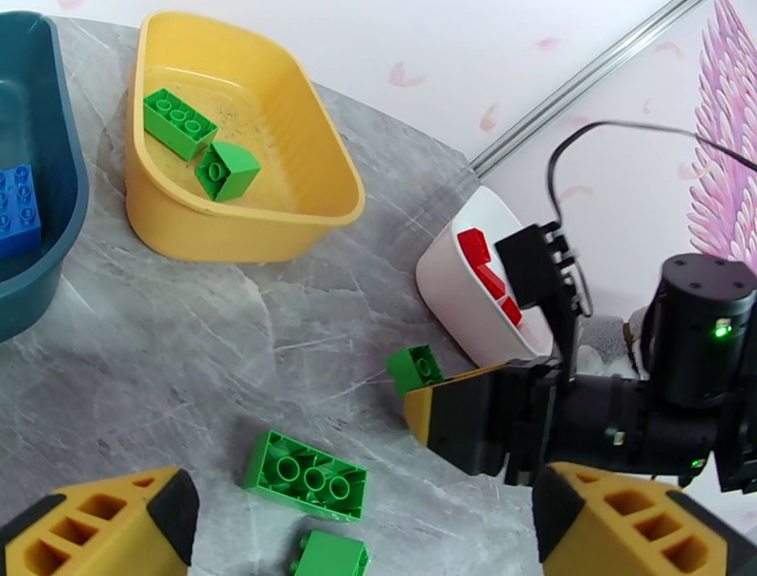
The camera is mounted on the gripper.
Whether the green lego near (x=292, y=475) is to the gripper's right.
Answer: no
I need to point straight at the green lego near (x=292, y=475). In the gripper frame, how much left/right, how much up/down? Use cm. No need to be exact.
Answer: 4 left, 8 down
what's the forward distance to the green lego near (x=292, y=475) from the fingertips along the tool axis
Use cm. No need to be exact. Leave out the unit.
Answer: 6
